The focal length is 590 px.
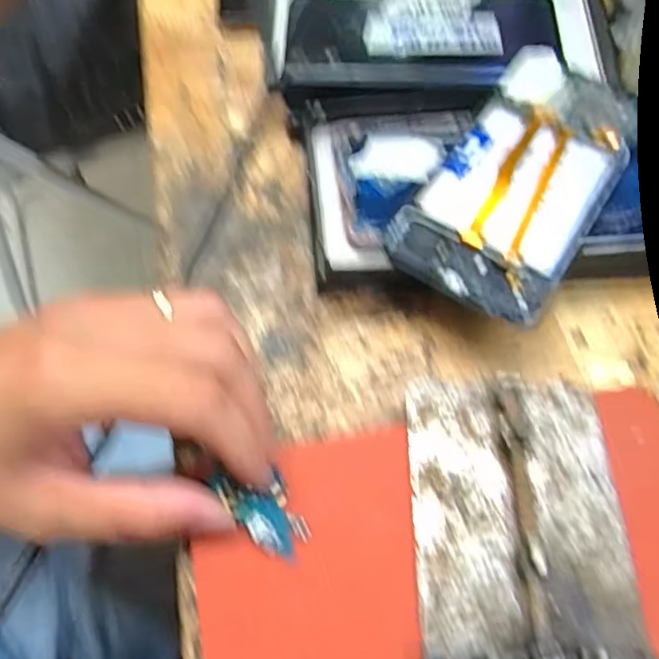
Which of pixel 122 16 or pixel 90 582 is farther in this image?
pixel 122 16

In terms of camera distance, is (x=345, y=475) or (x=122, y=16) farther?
(x=122, y=16)

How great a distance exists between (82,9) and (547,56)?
49.4 centimetres

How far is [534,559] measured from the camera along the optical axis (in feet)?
0.674

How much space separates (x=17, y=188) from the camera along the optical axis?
73.5cm

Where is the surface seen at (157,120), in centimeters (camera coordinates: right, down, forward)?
(-10.0, -12.1, 34.0)

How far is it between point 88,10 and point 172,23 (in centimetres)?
26.6

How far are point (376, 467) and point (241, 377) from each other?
2.66 inches

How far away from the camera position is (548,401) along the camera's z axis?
0.813ft

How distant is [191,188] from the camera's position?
320mm

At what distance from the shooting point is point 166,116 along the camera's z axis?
0.346m

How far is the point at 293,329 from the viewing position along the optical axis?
277 millimetres

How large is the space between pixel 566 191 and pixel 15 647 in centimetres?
36.3

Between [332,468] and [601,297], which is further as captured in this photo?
[601,297]

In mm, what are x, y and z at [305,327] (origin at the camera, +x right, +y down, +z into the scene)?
(-12, -1, 278)

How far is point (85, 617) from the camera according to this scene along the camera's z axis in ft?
1.068

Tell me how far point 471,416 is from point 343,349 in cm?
6.5

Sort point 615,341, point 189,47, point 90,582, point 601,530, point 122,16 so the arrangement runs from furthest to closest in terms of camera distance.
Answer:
1. point 122,16
2. point 189,47
3. point 90,582
4. point 615,341
5. point 601,530

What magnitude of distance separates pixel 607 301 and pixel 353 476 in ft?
0.496

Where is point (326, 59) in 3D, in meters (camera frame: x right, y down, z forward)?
(-0.001, -0.145, 0.314)

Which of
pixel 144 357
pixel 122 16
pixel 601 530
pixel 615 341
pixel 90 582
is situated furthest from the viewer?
pixel 122 16

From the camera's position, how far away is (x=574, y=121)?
28.3cm

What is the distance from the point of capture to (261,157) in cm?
32.7
